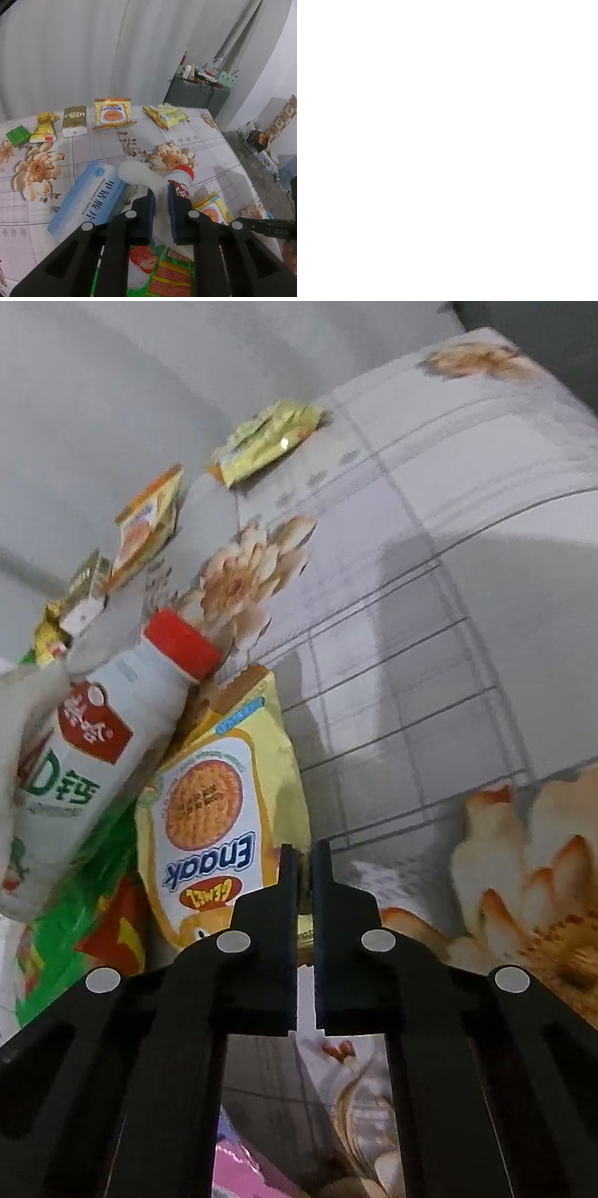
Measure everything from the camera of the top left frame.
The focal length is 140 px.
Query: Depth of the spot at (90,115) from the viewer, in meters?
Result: 0.324 m.
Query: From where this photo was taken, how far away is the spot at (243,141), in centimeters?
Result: 131.0 cm.
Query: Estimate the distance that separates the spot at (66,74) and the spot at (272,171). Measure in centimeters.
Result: 202.0 cm.
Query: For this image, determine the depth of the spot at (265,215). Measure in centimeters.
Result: 22.0 cm.
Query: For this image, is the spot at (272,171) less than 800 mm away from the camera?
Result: No.
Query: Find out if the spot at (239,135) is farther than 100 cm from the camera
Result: Yes.
